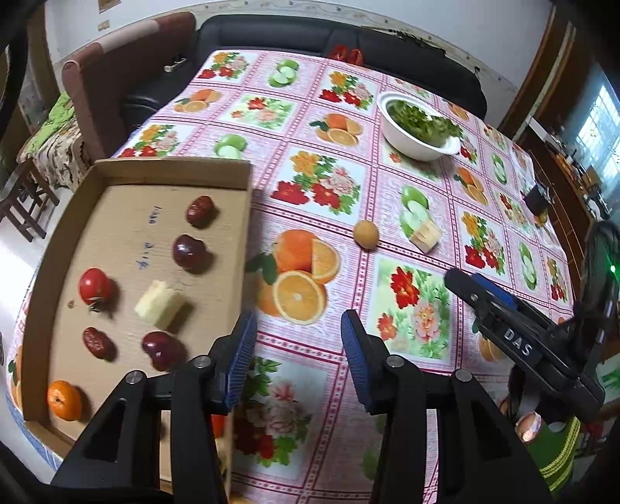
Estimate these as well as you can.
### Always grabbing the rightmost remaining item in view, which of the tomato at x=95, y=286 or the small round tan fruit at x=364, y=232 gets picked second?
A) the tomato B) the small round tan fruit
A

### Does a tool sliding straight from the tomato at x=95, y=286 to the small round tan fruit at x=364, y=232 move toward the image's left edge?
A) no B) yes
A

### Suppose the small round tan fruit at x=364, y=232 and the tomato at x=95, y=286 traded spots. Would the small round tan fruit at x=364, y=232 then be nearer the camera than the tomato at x=95, y=286?
A) yes B) no
A

### If something moved straight from the lens to each object at the same pace, which trip, to the small round tan fruit at x=364, y=232 or the tomato at x=95, y=286, would be slower?
A) the small round tan fruit B) the tomato
A

